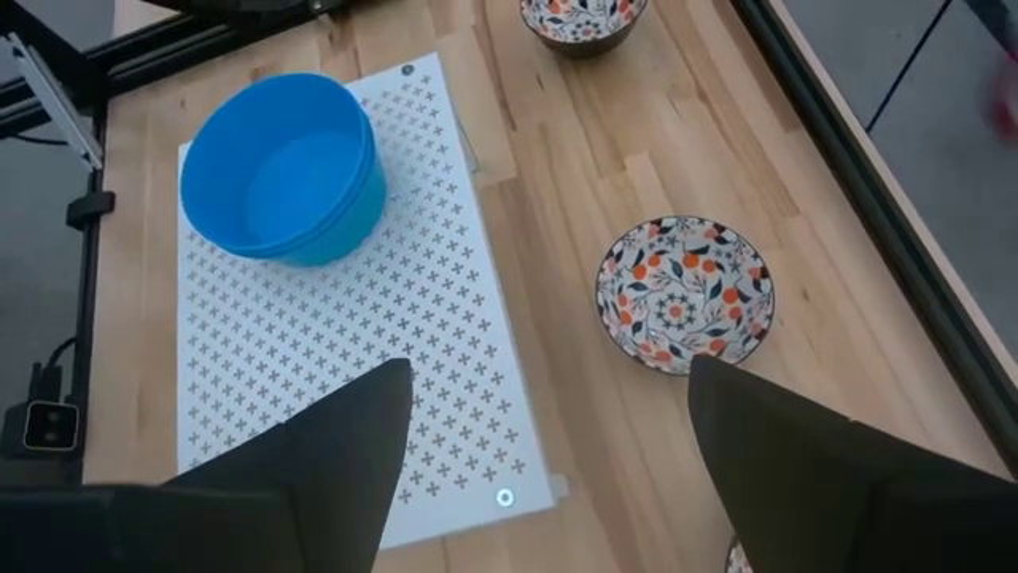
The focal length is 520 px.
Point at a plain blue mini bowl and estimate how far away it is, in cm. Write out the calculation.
Position in the image: (280, 180)
Edges: (183, 168), (380, 168)
Apparent size = 380 - 183 = 197 px
Physical size: about 12.1 cm
Distance from the camera = focal length * physical size / apparent size = 520 * 12.1 / 197 = 31.9 cm
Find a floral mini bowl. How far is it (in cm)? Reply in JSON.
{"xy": [684, 296], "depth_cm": 41.0}
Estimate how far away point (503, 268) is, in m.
0.462
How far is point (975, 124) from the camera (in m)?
1.272
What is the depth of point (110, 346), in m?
0.522
